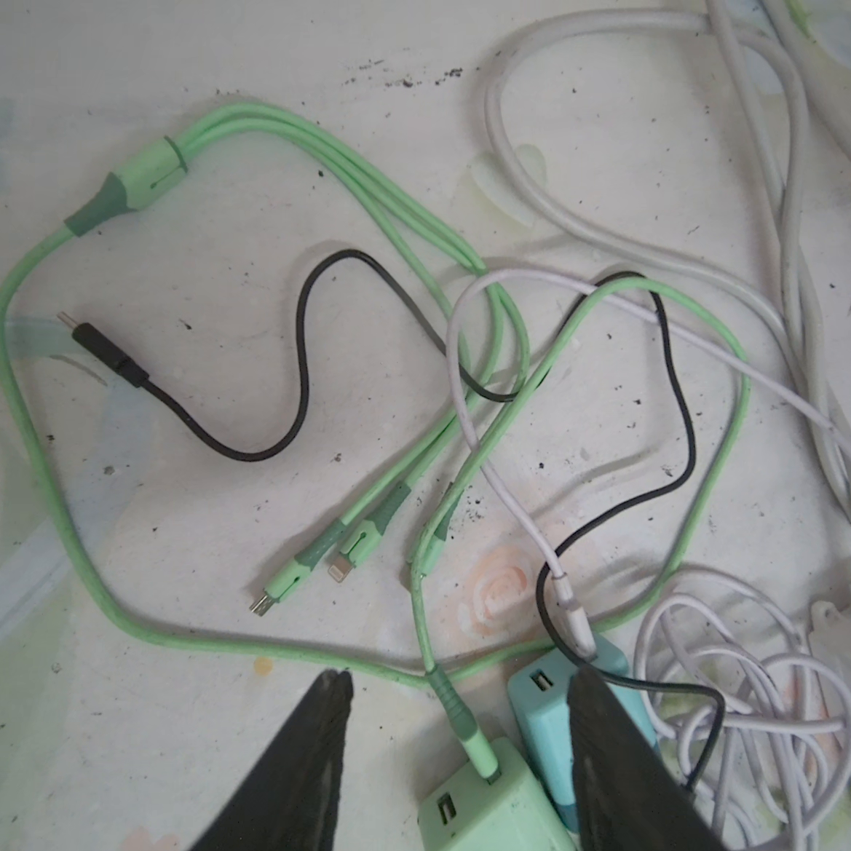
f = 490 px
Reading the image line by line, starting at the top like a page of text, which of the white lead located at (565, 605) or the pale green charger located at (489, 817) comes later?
the pale green charger

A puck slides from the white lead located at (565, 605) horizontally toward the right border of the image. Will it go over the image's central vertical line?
no

